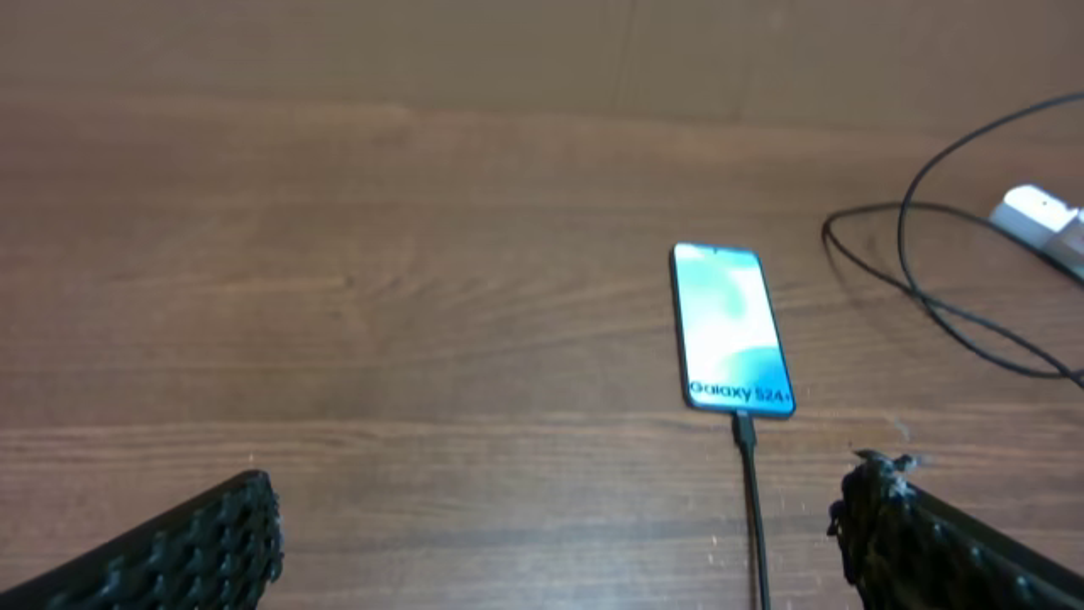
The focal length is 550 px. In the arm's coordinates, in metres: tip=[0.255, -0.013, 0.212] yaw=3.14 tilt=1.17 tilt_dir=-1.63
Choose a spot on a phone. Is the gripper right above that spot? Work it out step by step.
Phone: at (735, 378)
Spot straight below the gripper: below the image
Offset right in the image ≈ 0.163 m
Offset up in the image ≈ 0.176 m
Image right, in the arm's axes = (cos(yaw), sin(yaw)) = (cos(3.14), sin(3.14)) = (-1.000, 0.002)
Image up, in the arm's axes = (-sin(yaw), cos(yaw)) = (-0.002, -1.000)
Move = offset right × image right + offset up × image up = 0.163 × (-1.000, 0.002) + 0.176 × (-0.002, -1.000) = (-0.163, -0.176) m
Target = tip + move = (0.255, -0.013) + (-0.163, -0.176) = (0.092, -0.189) m
Distance to move = √((-0.163)² + (-0.176)²) = 0.240 m
Lined up (within 0.02 m)? 0.240 ≥ 0.02, so no
